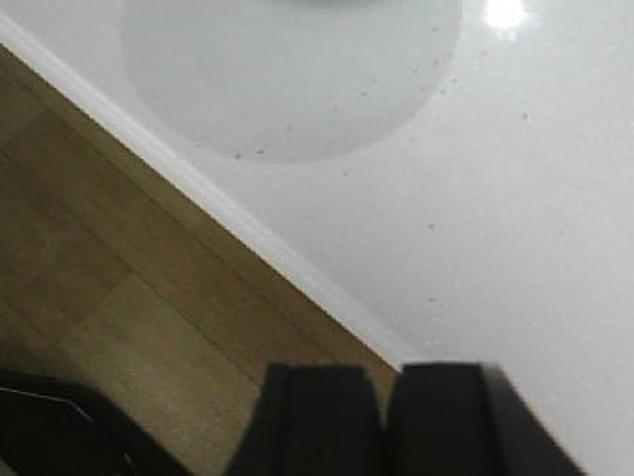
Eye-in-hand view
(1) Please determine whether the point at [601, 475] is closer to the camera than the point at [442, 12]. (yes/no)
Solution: Yes.
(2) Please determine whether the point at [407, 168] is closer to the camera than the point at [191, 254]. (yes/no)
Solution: Yes.
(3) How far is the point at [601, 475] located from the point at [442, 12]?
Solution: About 193 millimeters.
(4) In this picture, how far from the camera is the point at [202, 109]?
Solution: About 369 millimeters.
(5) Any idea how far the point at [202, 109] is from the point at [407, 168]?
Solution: About 86 millimeters.
